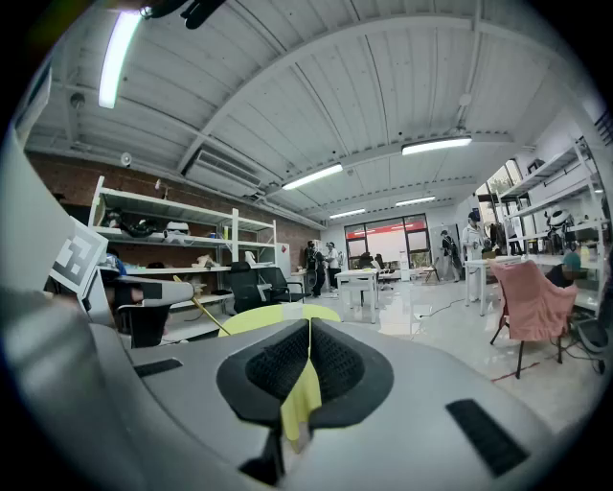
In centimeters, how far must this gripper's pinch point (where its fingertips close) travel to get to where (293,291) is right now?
378.5

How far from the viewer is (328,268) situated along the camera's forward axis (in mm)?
5029

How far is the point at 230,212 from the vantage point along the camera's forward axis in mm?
3007

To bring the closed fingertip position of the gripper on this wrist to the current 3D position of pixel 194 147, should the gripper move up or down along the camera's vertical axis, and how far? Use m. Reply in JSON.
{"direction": "up", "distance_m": 1.537}

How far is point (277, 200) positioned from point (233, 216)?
2.197m

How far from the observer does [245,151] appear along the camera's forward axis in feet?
7.054

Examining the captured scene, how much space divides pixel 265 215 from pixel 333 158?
238.2 cm

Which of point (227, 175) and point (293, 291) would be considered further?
point (293, 291)

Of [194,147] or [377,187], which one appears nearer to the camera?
[194,147]

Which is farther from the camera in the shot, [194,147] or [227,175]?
[227,175]

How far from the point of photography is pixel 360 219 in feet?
18.132

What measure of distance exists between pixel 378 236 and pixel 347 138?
3949 millimetres

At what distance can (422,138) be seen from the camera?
6.077ft

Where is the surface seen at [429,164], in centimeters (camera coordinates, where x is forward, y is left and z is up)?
(256.3, -282.1, 194.4)

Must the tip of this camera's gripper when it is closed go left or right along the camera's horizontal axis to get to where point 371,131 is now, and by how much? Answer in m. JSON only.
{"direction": "right", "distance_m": 1.006}

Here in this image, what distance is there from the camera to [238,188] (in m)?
2.749

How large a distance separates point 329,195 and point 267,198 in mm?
1813

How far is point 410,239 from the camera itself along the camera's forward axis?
4725mm

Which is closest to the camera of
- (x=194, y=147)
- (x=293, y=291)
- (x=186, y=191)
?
(x=194, y=147)

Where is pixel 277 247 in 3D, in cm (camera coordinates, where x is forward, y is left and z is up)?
(333.9, 75.1, -1.8)

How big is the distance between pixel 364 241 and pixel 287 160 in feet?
13.492

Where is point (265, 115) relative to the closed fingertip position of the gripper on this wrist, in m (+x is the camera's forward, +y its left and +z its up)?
(1.426, 0.587, 1.841)

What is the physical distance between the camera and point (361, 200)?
14.156 ft

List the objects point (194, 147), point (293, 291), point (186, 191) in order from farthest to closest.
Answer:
point (293, 291), point (186, 191), point (194, 147)

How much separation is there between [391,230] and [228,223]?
205.71 inches

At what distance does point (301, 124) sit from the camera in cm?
176.3

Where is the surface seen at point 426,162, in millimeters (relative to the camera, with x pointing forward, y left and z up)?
(2515, -2685, 1940)
